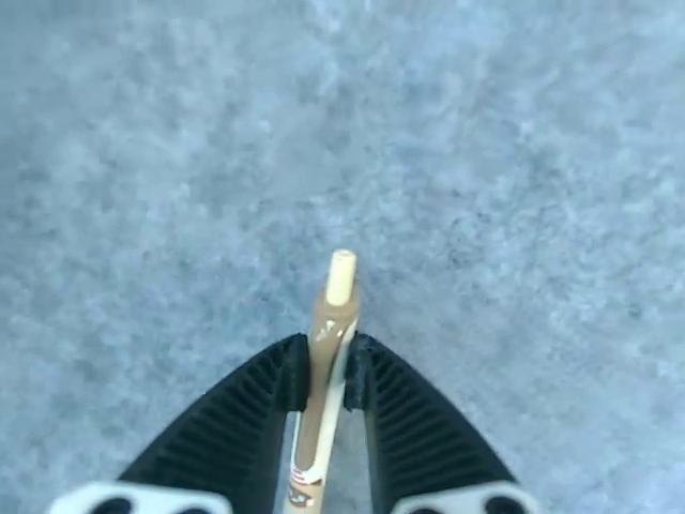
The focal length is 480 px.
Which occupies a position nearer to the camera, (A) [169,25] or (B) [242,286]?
(A) [169,25]

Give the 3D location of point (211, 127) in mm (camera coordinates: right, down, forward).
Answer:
(-33, -29, 109)

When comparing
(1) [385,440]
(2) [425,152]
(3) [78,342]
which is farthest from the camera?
(3) [78,342]

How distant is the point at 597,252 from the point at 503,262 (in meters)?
0.024

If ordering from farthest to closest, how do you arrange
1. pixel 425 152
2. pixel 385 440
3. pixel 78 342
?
pixel 78 342 > pixel 425 152 > pixel 385 440

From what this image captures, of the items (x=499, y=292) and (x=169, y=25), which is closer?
(x=169, y=25)

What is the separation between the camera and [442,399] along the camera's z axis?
0.332ft

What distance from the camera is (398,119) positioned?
0.358 feet

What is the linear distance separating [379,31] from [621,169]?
6.5 cm

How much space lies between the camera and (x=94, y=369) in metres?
0.139

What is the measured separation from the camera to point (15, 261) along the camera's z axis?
0.403 feet

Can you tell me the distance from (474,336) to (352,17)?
0.289 ft

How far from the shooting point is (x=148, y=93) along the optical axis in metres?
0.105

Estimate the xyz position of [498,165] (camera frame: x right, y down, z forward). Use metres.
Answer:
(0.034, -0.022, 0.115)

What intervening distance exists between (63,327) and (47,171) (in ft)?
0.144

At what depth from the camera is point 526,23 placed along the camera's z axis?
0.100 metres

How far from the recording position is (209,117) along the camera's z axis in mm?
108

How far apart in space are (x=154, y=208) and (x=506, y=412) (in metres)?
0.118

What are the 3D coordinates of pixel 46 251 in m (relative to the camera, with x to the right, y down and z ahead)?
(-0.078, -0.002, 0.121)

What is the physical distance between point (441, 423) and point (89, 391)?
0.349 feet

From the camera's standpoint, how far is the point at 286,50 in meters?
0.102

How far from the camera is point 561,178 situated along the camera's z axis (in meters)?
0.116
